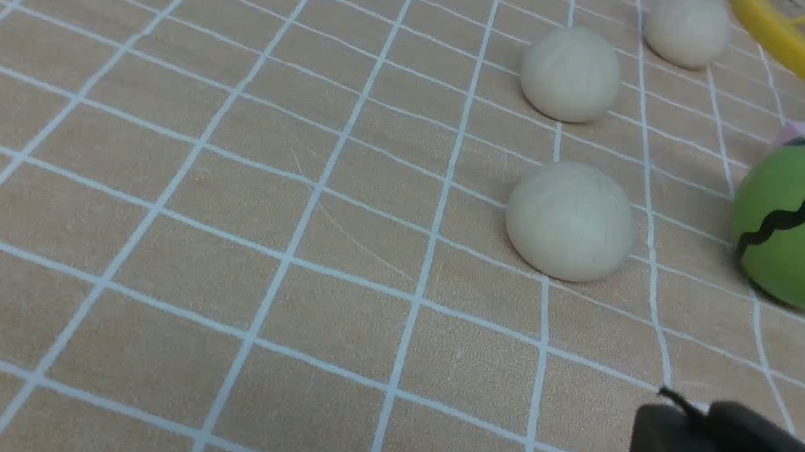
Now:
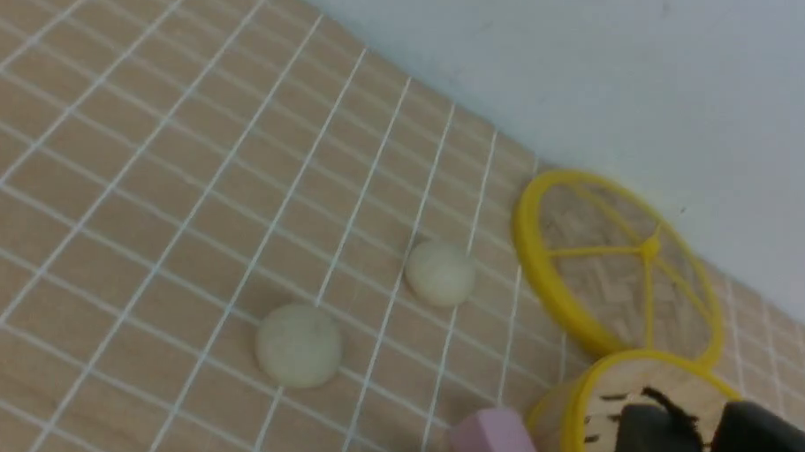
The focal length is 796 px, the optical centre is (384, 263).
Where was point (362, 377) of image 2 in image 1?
[639, 121]
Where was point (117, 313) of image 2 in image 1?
[375, 56]
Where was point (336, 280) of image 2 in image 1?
hidden
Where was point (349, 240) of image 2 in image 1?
[578, 14]
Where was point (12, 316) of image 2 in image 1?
[279, 53]
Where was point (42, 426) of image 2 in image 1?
[338, 134]
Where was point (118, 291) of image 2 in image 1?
[370, 40]
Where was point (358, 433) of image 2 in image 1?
[654, 165]
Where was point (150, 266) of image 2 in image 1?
[392, 23]
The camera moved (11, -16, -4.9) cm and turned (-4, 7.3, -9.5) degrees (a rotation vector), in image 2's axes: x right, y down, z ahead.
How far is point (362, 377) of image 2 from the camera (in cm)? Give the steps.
Match in image 1: (639, 121)
Lens distortion: small
With the camera's turn undone = (639, 121) rotated by (4, -7.3, 9.5) degrees = (558, 104)
Shift in y = 104 - 377 = -273 px
Pixels from centre = 104 - 263 = -159 px
Depth = (focal length × move down - pixels from centre × move ahead) / shift = (796 × (-16) - (-159) × (-4.9)) / (-273) = (-12736 - 779.1) / (-273) = -13515.1 / (-273) = 49.5 cm
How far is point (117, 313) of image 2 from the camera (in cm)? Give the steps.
Match in image 1: (375, 56)
Lens distortion: small
With the camera's turn undone = (375, 56) rotated by (4, -7.3, 9.5) degrees = (312, -13)
Shift in y = -13 - 313 = -326 px
Pixels from centre = -13 - 263 = -276 px
Depth = (focal length × move down - pixels from centre × move ahead) / shift = (796 × (-16) - (-276) × (-4.9)) / (-326) = (-12736 - 1352.4) / (-326) = -14088.4 / (-326) = 43.2 cm
